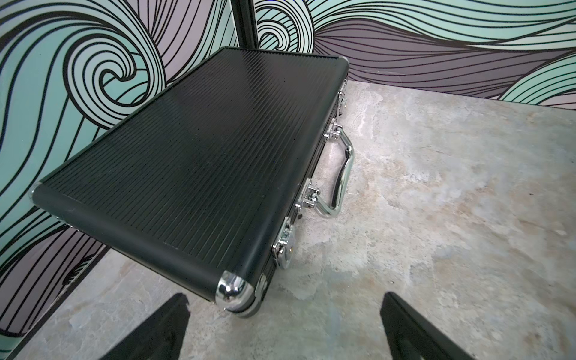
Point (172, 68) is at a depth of 0.298 m.
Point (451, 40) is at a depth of 0.307 m.
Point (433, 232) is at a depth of 0.185 m.
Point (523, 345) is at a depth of 0.135 m.
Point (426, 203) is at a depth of 0.203 m.
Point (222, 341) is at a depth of 0.147 m.
